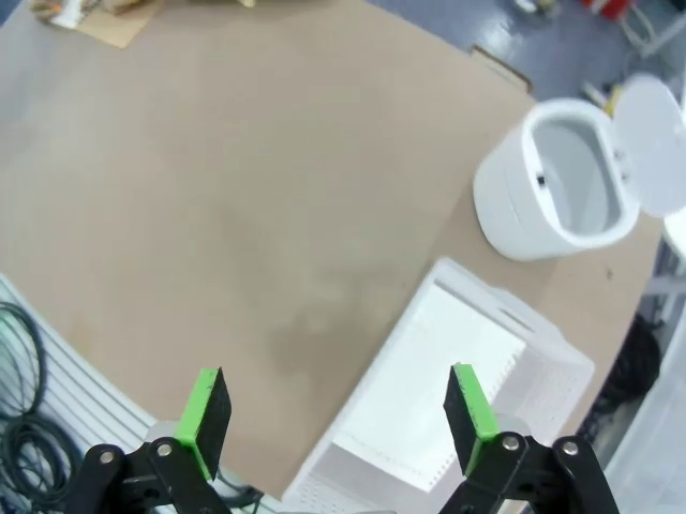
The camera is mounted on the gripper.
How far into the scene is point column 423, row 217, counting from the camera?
42.7cm
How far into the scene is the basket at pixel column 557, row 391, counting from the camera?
37.5cm
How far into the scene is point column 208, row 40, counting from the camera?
43.5cm
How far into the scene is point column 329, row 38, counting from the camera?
43.8cm
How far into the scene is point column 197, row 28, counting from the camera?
43.6cm
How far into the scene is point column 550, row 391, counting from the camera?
38.6cm
